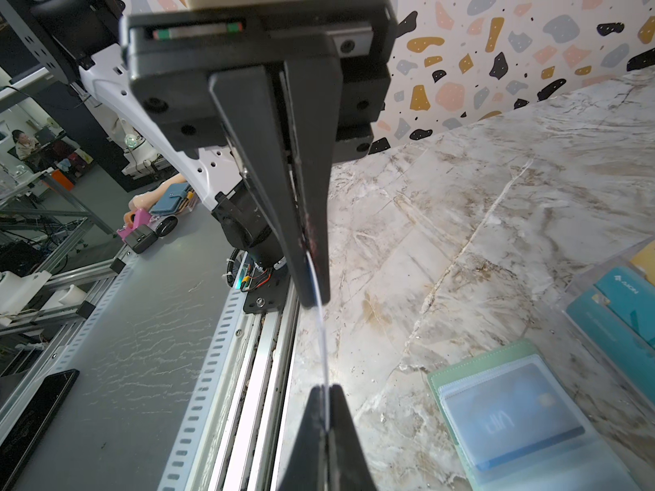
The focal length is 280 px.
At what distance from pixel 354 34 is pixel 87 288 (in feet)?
2.80

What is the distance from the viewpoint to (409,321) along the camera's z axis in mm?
328

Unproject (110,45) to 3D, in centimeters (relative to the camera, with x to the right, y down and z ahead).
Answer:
(-25.3, -21.9, 31.8)

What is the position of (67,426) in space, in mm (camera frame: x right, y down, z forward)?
(-393, 255, 418)

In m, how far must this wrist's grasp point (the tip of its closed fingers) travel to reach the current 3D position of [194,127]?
0.12

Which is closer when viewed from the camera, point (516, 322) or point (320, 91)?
point (320, 91)

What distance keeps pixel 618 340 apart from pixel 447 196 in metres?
0.26

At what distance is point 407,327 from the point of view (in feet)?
1.06

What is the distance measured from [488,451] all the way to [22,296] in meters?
1.02

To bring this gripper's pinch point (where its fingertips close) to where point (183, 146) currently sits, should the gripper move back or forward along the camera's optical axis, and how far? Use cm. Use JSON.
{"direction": "forward", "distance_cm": 3.8}

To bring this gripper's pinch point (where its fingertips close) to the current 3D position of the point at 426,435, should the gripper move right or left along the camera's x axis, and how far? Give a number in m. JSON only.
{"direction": "right", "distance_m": 0.092}

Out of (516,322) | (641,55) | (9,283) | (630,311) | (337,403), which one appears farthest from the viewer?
(9,283)

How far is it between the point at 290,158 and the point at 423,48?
22.45 inches

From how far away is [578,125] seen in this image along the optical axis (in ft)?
1.40

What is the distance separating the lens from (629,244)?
0.962ft

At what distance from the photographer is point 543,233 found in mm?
337

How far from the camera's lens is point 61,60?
290 mm

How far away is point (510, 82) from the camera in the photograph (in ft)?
1.79

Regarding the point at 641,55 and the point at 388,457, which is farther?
the point at 641,55

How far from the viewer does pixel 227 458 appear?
12.14 inches

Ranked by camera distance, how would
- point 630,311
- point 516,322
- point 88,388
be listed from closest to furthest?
1. point 630,311
2. point 516,322
3. point 88,388

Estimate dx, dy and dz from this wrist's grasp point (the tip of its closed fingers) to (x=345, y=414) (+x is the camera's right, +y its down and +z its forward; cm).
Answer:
(0.6, -0.5, -1.6)

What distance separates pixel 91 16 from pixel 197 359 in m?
0.41

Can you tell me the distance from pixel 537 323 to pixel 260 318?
34.2 cm

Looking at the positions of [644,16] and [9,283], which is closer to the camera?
[644,16]

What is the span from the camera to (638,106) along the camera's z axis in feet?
1.34

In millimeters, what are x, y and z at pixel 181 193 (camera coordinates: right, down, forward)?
(-387, -129, 727)
